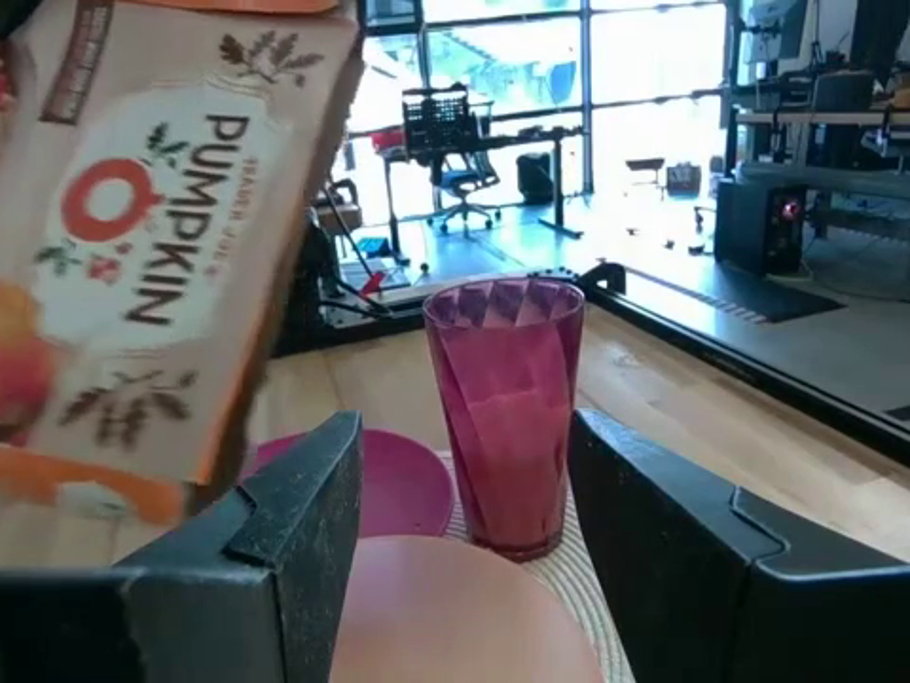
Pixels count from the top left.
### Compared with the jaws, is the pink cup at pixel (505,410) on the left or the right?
right

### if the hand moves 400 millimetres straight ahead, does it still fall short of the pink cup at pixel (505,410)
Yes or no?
no

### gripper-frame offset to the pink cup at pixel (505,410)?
right 34 millimetres; down 98 millimetres; forward 210 millimetres

